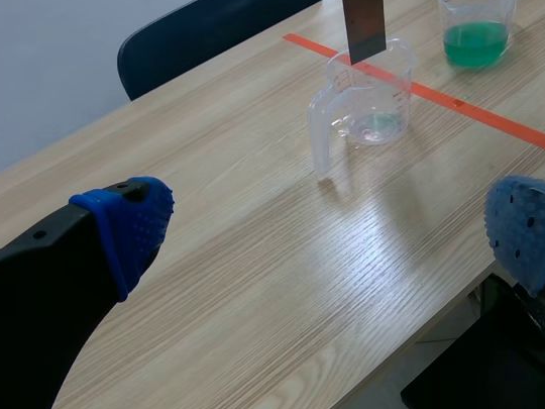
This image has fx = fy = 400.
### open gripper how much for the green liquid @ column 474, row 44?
0.073 metres

